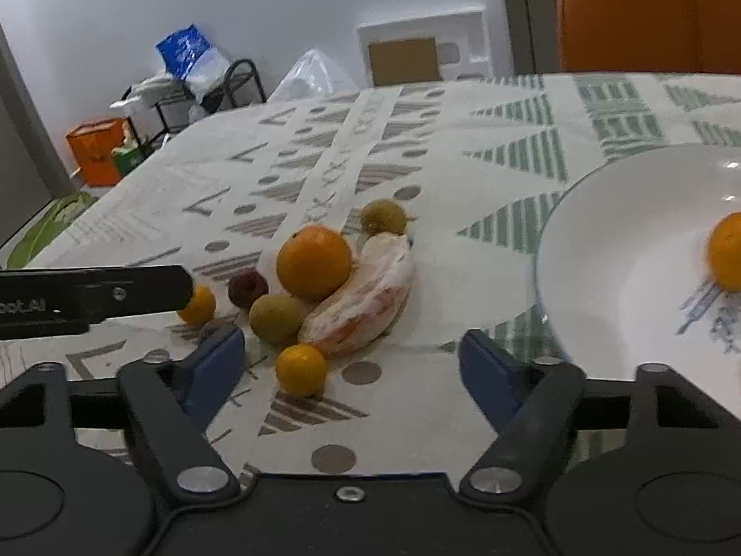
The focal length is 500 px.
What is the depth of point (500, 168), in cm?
33.1
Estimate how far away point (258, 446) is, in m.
0.205
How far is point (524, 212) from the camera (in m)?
0.283
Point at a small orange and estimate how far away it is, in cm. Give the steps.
Pixel: (301, 367)
Edge pixels: (275, 370), (327, 370)
Apparent size = 327 - 275 = 52 px
Real size: about 2.4 cm
Depth = focal length * real size / apparent size = 500 * 2.4 / 52 = 23.1 cm
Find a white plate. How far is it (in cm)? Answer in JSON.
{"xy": [620, 274], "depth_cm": 22.1}
